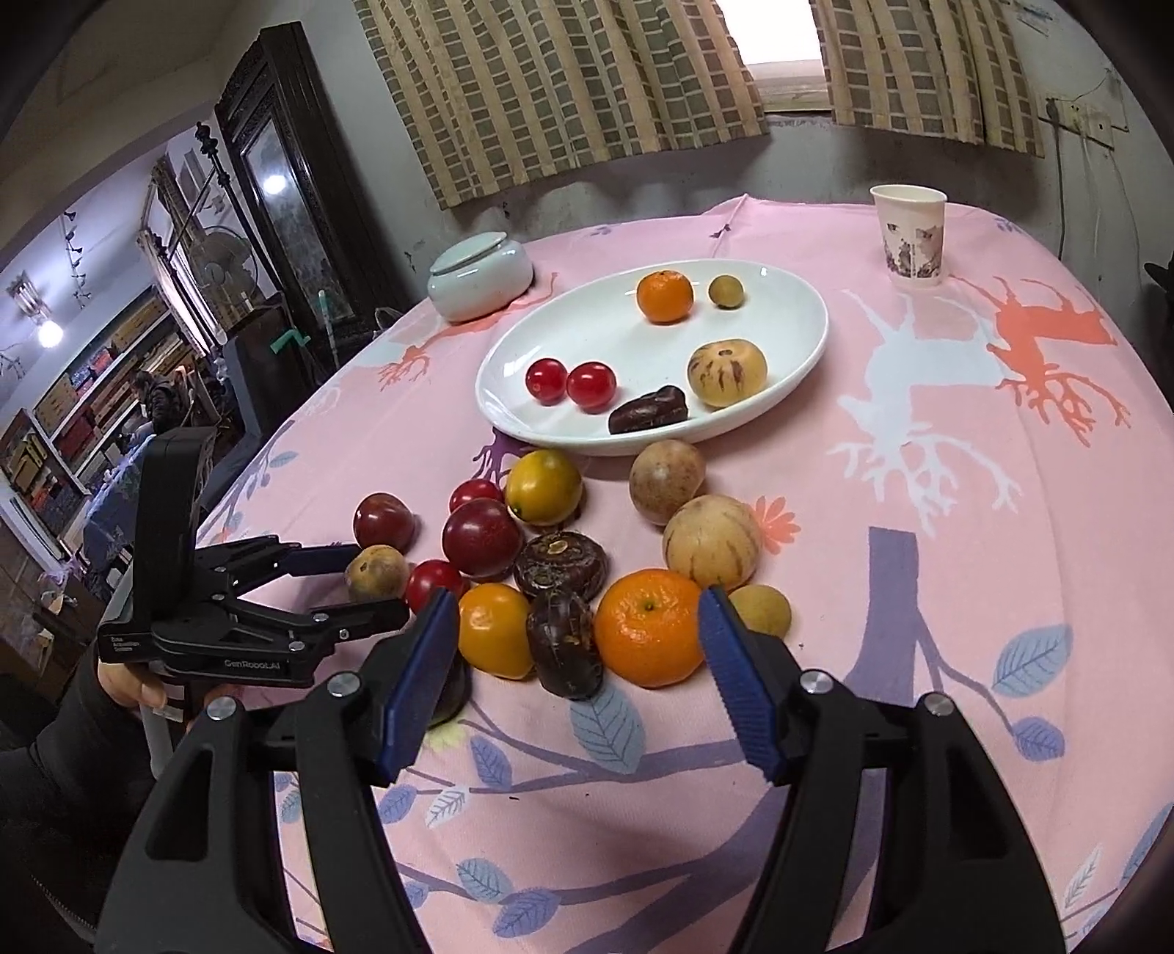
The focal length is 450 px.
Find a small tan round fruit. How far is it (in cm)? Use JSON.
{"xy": [727, 372], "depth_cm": 22.6}
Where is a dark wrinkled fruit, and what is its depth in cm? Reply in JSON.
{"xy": [560, 634], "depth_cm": 15.3}
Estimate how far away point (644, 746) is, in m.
0.146
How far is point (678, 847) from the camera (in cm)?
11.3
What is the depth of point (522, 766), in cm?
15.3
